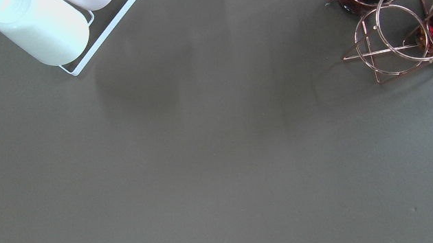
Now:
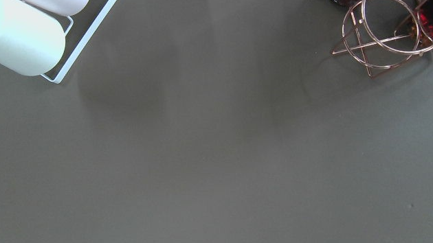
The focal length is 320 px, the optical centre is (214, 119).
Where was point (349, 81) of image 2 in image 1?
[358, 86]
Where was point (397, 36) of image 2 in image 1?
[406, 45]
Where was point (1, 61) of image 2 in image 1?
[28, 49]
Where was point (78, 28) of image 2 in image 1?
[99, 23]
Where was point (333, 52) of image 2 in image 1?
[344, 58]
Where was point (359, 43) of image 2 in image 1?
[369, 51]
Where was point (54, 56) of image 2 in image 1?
[76, 49]
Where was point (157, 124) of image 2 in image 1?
[170, 119]
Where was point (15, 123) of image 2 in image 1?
[32, 113]
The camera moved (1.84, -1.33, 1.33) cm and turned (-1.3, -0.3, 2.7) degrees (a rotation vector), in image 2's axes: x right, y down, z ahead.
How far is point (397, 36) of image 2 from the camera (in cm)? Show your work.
Same point in image 1: (406, 45)
Lens distortion: small
With the camera's turn undone = (406, 45) rotated by (1.3, 0.3, -2.7) degrees = (406, 28)
Parallax in x = 406 - 397 = 9 px, too small to triangulate
Depth ≈ 41.8 cm
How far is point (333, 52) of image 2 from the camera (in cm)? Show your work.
Same point in image 1: (344, 58)
Lens distortion: small
With the camera's turn undone = (344, 58) rotated by (1.3, 0.3, -2.7) degrees = (343, 44)
Parallax in x = 343 - 333 = 10 px
Pixels from centre = 343 - 214 = 129 px
Depth = (focal length * move right - pixels from centre * move ahead) / parallax = (320 * 1.84 - 129 * 1.33) / 10 = (588.8 - 171.57) / 10 = 417.23 / 10 = 41.7 cm
